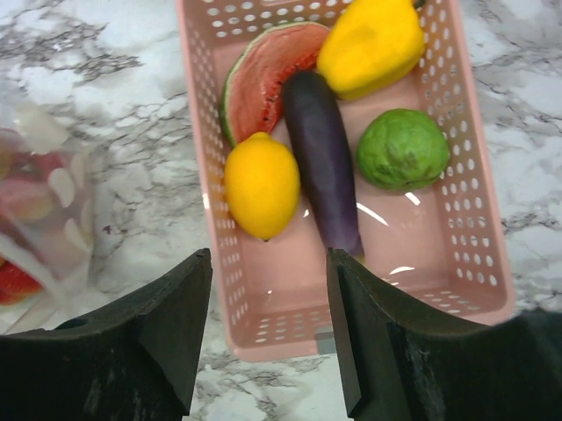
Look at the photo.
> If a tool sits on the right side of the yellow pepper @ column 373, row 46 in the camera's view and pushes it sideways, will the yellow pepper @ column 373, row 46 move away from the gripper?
no
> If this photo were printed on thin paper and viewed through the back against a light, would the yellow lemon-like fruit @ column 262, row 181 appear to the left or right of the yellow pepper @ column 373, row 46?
right
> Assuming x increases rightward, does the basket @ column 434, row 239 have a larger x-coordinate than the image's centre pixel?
yes
